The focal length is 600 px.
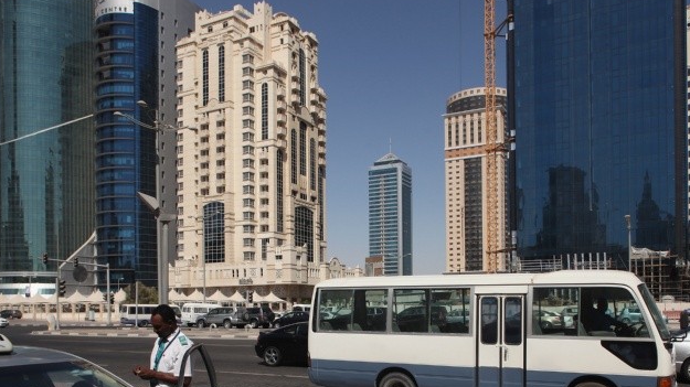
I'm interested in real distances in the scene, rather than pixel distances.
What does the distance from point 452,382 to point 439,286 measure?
1.60m

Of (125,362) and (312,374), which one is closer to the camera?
(312,374)

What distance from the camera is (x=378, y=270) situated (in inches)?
1613

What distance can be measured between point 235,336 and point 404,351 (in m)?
21.6

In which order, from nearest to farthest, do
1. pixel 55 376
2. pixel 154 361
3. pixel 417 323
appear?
pixel 55 376
pixel 154 361
pixel 417 323

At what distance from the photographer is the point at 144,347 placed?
2510cm

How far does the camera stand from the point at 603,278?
926 cm

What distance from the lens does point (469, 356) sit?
975cm

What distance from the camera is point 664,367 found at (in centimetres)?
861

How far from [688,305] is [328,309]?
5989cm

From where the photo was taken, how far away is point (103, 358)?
66.8ft

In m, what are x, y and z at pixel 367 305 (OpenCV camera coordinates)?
(0.41, 2.06, 10.94)

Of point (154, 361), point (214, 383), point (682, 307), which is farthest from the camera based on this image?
point (682, 307)

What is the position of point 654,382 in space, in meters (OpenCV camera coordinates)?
(4.55, 2.78, 8.63)

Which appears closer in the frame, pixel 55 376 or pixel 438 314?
pixel 55 376

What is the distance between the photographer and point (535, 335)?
9.40m

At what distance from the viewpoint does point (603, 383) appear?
29.6ft

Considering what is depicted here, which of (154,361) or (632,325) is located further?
(632,325)

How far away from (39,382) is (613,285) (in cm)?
806

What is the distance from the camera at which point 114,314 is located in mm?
68829

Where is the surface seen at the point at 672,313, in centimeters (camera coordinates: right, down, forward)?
(2719, 999, 4859)

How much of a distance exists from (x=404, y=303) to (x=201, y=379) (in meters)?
6.54

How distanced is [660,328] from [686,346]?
5.56 metres
